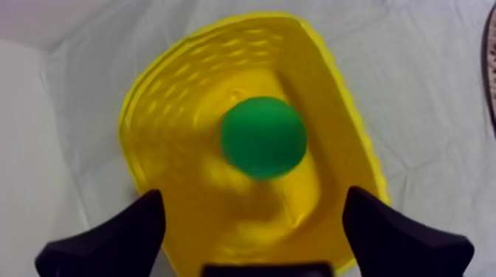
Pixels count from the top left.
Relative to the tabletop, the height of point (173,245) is 10.5 centimetres.
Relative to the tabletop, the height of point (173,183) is 6.5 centimetres.
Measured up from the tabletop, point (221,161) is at 0.0 centimetres.
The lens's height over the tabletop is 32.5 centimetres.
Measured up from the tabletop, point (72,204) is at 1.5 centimetres.
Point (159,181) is 8.4 centimetres above the tabletop.
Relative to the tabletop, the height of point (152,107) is 7.9 centimetres.
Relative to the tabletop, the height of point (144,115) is 8.7 centimetres.
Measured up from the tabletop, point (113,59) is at 0.0 centimetres.
